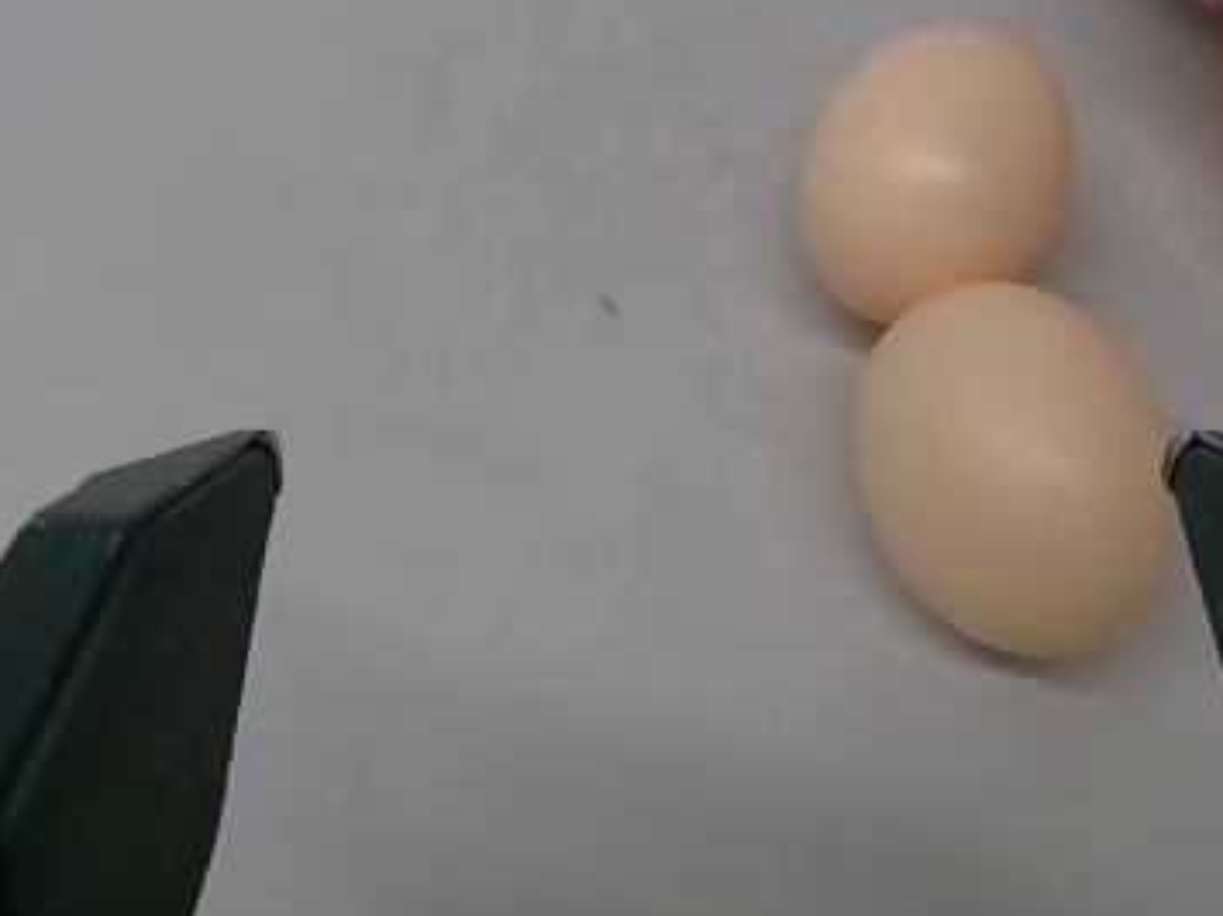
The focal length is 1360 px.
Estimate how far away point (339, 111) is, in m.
0.231
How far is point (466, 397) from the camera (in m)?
0.200
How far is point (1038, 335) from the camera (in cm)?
17.0
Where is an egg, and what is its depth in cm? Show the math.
Position in the image: (1014, 497)
Endpoints: (1014, 287), (1014, 652)
Size in the image = 652 − 287 = 365 px
True size ≈ 4.7 cm
Depth = focal length × true size / size in the image = 1360 × 4.7 / 365 = 17.5 cm
